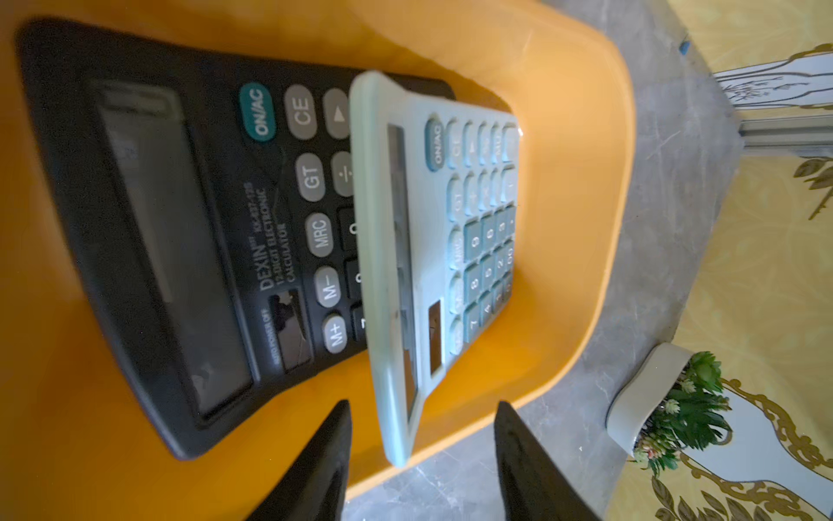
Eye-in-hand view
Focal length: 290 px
(1) Pulling the black calculator at x=180, y=226 to centre it in the picture: is the leading edge its right or left side?
Solution: Right.
(2) Within the frame, could more equal-width items be lined up side by side to the left of the black calculator at x=180, y=226 than to its right?
Solution: No.
